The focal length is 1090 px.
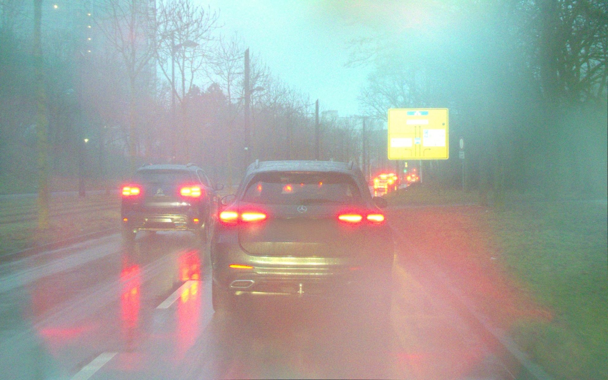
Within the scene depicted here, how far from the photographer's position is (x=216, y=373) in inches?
318

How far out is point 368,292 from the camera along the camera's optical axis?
33.1 ft

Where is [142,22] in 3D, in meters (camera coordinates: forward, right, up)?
(33.62, -4.95, 5.04)

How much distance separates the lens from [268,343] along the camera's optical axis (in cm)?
1010

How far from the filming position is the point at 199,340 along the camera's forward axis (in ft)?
33.2

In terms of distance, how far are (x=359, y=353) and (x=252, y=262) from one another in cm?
130

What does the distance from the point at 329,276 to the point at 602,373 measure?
320 cm

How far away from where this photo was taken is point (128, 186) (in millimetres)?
22159

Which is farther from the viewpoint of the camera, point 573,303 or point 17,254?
point 17,254

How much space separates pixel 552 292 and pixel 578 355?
4.34 m

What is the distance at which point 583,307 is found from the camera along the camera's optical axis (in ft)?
35.7

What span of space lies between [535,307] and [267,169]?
10.6 feet

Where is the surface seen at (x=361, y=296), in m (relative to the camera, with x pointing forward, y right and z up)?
(10.10, 0.55, -1.02)

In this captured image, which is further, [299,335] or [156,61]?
[156,61]

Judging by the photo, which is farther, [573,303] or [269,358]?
[573,303]

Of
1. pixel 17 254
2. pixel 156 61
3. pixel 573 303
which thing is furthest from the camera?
pixel 156 61

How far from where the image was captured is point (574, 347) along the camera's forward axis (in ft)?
27.9

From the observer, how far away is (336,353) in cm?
1009

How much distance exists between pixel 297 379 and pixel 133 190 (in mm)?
12648

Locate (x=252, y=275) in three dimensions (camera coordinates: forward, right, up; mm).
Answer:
(10130, -458, -827)

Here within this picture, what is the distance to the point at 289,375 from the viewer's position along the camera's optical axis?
10062 millimetres

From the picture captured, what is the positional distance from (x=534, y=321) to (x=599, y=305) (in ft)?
5.21

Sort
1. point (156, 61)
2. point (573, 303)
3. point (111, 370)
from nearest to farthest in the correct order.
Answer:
point (111, 370), point (573, 303), point (156, 61)
